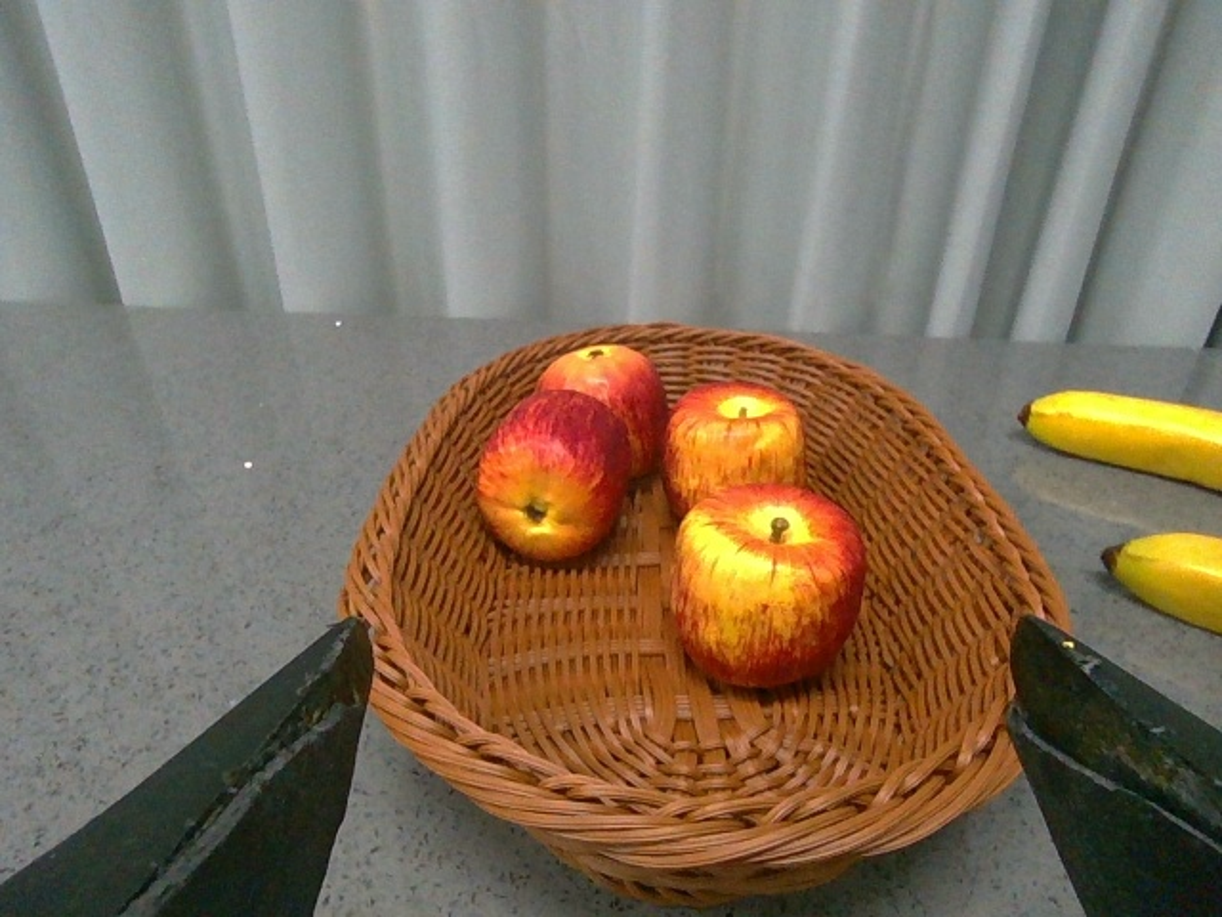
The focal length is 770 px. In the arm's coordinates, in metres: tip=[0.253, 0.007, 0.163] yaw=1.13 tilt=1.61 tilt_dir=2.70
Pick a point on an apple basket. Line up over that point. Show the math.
Apple basket: pixel (537, 682)
Where the gripper would land: below the image
Gap right in the image ≈ -0.032 m
Gap up in the image ≈ 0.131 m
Image right, in the arm's axes = (cos(yaw), sin(yaw)) = (cos(1.13), sin(1.13)) = (0.427, 0.904)
Image up, in the arm's axes = (-sin(yaw), cos(yaw)) = (-0.904, 0.427)
Move = gap right · image right + gap up · image up = -0.032 · (0.427, 0.904) + 0.131 · (-0.904, 0.427) = (-0.132, 0.027) m
Goal = tip + move = (0.253, 0.007) + (-0.132, 0.027) = (0.121, 0.034) m
Distance to move = √((-0.132)² + 0.027²) = 0.135 m
Already lined up (within 0.02 m)? 0.135 ≥ 0.02, so no
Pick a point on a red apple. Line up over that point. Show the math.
Red apple: pixel (617, 373)
Where the gripper would land: below the image
Gap right in the image ≈ -0.003 m
Gap up in the image ≈ 0.271 m
Image right, in the arm's axes = (cos(yaw), sin(yaw)) = (cos(1.13), sin(1.13)) = (0.427, 0.904)
Image up, in the arm's axes = (-sin(yaw), cos(yaw)) = (-0.904, 0.427)
Move = gap right · image right + gap up · image up = -0.003 · (0.427, 0.904) + 0.271 · (-0.904, 0.427) = (-0.246, 0.113) m
Goal = tip + move = (0.253, 0.007) + (-0.246, 0.113) = (0.007, 0.120) m
Distance to move = √((-0.246)² + 0.113²) = 0.271 m
Already lined up (within 0.02 m)? 0.271 ≥ 0.02, so no
